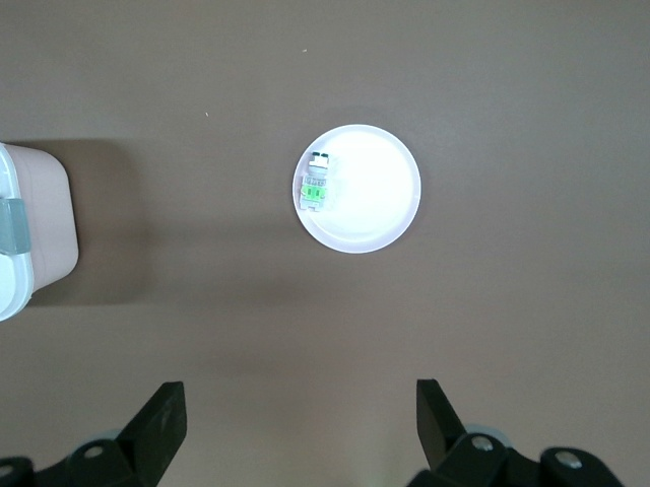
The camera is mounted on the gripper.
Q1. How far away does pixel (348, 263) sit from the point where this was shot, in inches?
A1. Close to 23.8 inches.

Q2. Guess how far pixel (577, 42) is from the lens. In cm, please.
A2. 54.0 centimetres, roughly.

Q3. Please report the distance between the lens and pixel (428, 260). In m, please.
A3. 0.599 metres.

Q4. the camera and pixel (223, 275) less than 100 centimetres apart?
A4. Yes

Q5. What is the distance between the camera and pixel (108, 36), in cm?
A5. Pixel (108, 36) sits about 56.0 centimetres away.

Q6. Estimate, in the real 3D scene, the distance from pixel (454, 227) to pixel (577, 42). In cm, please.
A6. Just about 30.4 centimetres.

